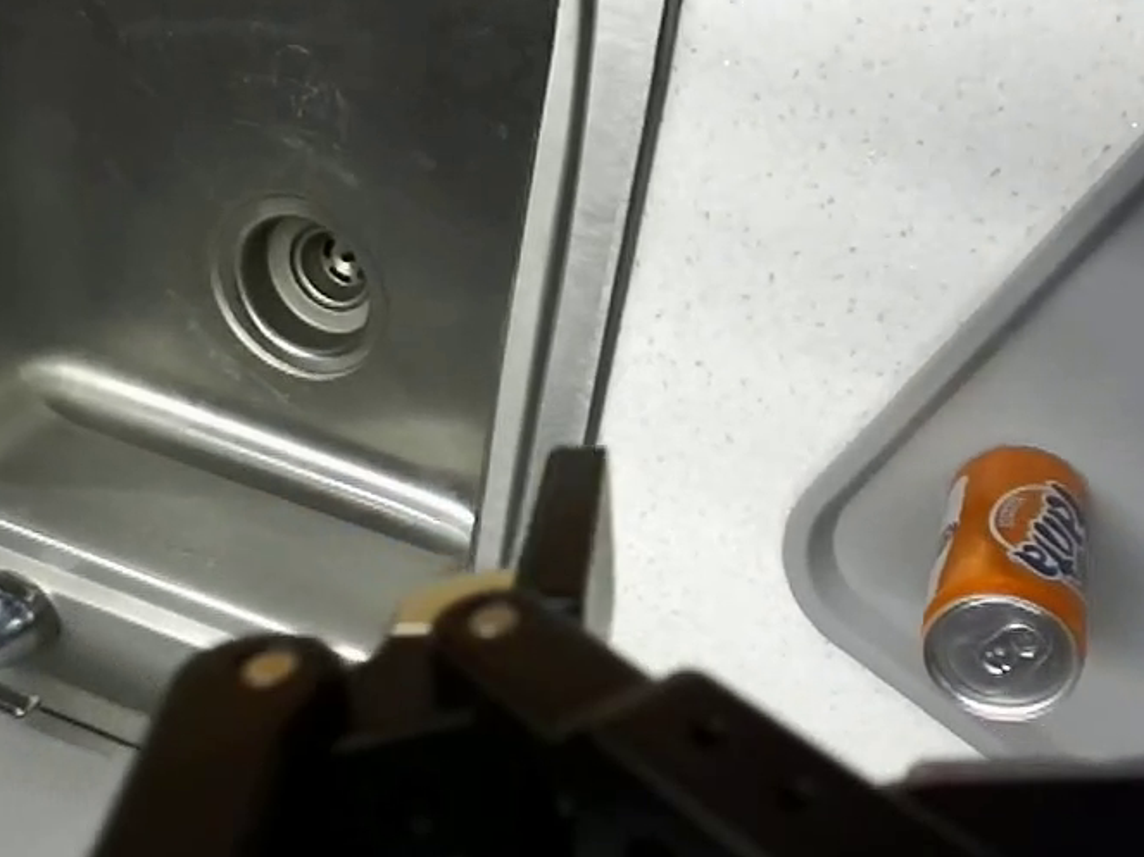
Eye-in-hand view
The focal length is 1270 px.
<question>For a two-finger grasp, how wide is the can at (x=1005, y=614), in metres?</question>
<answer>About 0.054m, judging by the image.</answer>
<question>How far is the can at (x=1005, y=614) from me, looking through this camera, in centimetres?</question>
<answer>Roughly 44.3cm from the viewpoint.</answer>
